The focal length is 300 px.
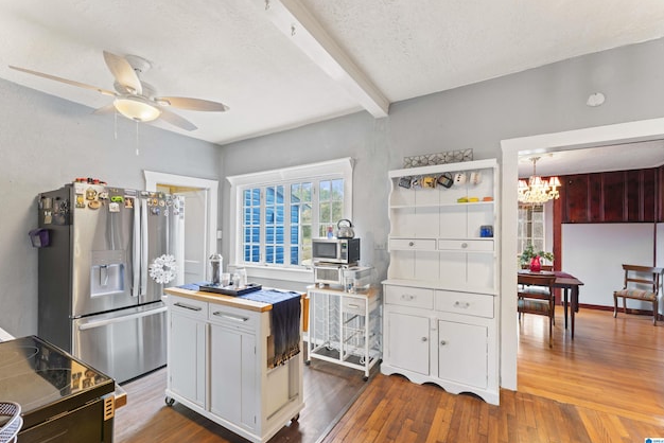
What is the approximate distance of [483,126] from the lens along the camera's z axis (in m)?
2.70

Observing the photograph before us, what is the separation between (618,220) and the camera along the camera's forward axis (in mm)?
4996

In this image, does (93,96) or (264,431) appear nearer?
(264,431)

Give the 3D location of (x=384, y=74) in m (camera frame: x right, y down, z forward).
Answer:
(0.45, -1.26, 2.57)

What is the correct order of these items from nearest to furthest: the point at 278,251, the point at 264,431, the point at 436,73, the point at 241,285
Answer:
the point at 264,431
the point at 241,285
the point at 436,73
the point at 278,251

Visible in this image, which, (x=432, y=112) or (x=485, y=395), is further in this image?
(x=432, y=112)

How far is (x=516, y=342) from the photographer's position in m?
2.51

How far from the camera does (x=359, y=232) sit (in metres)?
3.35

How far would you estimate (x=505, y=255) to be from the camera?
2550 millimetres

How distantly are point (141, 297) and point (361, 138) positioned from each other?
108 inches

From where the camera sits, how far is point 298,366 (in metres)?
2.14

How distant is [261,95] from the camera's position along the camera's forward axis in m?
2.96

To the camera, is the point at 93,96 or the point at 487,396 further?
the point at 93,96

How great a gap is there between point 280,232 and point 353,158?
4.79 ft

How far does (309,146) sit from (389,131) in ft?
3.46

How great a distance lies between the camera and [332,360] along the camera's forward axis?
9.80 ft

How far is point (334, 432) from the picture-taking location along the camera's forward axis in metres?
2.03

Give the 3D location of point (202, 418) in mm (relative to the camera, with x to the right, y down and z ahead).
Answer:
(-941, 1423, 2166)

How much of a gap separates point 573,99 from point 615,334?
3.43 meters

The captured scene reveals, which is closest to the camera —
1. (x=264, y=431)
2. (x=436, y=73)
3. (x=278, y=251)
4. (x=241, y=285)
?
(x=264, y=431)

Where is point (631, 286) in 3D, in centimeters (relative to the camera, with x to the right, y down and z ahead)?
(488, 106, 488)

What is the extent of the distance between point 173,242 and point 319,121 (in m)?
2.13

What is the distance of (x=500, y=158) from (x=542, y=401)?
2008 millimetres
